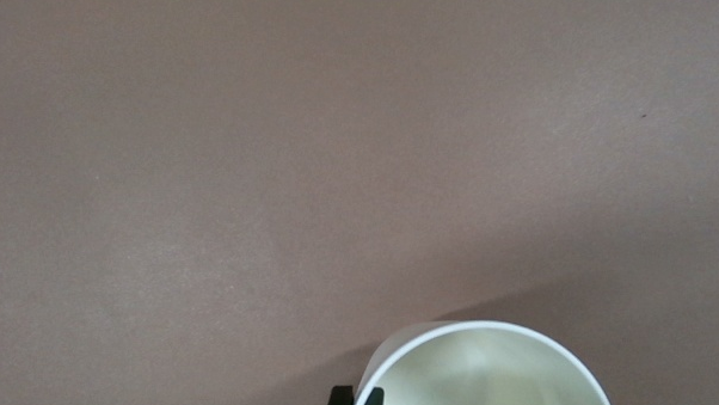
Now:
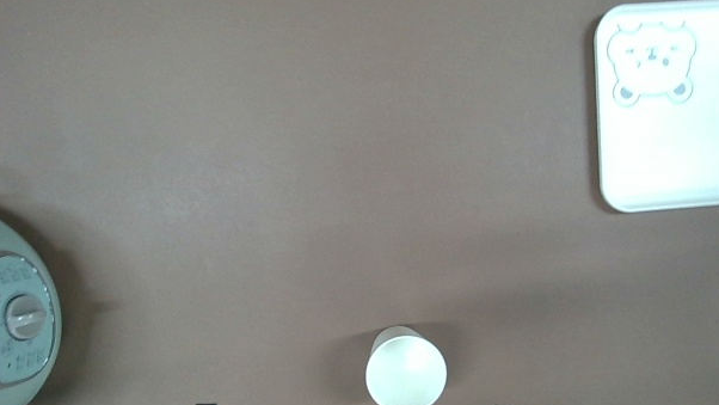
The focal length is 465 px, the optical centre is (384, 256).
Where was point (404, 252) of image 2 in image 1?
[411, 203]
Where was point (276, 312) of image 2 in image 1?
[164, 386]
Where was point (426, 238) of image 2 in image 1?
[452, 163]
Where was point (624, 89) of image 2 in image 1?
out of view
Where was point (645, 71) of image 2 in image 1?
out of view
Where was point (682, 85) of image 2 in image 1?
out of view
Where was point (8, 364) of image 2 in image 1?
out of view
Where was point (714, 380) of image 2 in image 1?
out of view
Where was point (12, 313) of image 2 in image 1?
out of view
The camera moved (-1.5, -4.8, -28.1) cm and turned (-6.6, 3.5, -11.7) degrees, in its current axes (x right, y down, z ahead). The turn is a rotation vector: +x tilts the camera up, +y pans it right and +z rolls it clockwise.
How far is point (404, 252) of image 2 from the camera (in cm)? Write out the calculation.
Match in image 1: (411, 203)
Lens distortion: small
Without the rotation = (411, 203) rotated by (6.6, -3.5, 11.7) degrees = (399, 152)
Shift in y = 152 - 252 = -100 px
Pixels from centre = 152 - 256 = -104 px
Depth = (focal length * move down - pixels from centre * move ahead) / shift = (465 * (-4.8) - (-104) * (-28.1)) / (-100) = (-2232 - 2922.4) / (-100) = -5154.4 / (-100) = 51.5 cm
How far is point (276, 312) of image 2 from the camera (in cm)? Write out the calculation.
Match in image 1: (164, 386)
Lens distortion: small
Without the rotation = (164, 386) rotated by (6.6, -3.5, 11.7) degrees = (116, 283)
Shift in x = 116 - 276 = -160 px
Pixels from centre = 116 - 384 = -268 px
Depth = (focal length * move right - pixels from centre * move ahead) / shift = (465 * (-1.5) - (-268) * (-28.1)) / (-160) = (-697.5 - 7530.8) / (-160) = -8228.3 / (-160) = 51.4 cm
